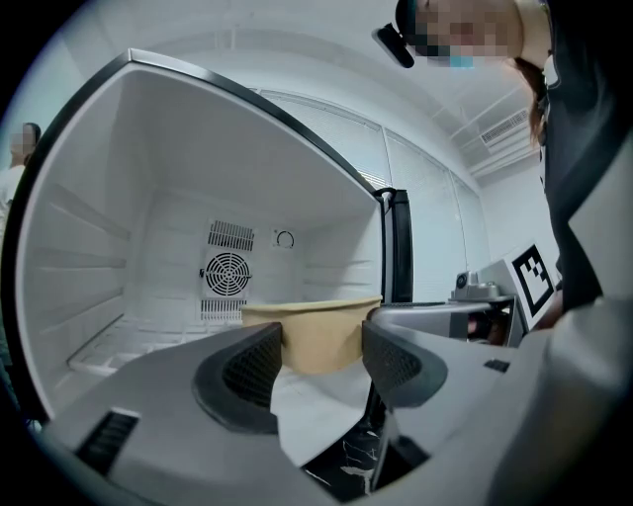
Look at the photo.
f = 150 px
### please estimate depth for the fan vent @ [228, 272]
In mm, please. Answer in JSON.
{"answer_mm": 247}

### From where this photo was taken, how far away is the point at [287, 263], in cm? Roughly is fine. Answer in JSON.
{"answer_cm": 35}

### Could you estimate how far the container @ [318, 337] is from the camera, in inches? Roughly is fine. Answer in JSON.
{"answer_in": 3}

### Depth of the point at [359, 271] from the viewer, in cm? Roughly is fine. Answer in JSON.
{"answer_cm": 26}

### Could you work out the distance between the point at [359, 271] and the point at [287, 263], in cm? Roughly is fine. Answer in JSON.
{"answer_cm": 18}

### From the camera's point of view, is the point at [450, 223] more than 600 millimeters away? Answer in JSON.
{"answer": true}

